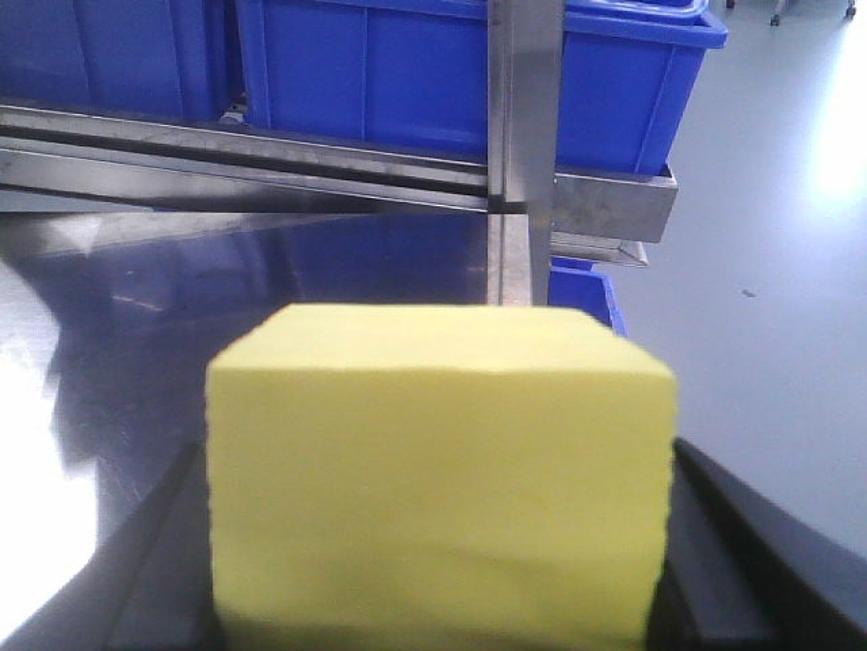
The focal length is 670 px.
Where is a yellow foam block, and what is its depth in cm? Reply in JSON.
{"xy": [438, 478], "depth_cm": 7.7}
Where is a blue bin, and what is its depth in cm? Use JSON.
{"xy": [149, 57], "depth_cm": 69.2}
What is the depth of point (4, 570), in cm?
35.0
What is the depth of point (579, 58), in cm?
62.2
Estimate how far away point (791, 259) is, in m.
1.798
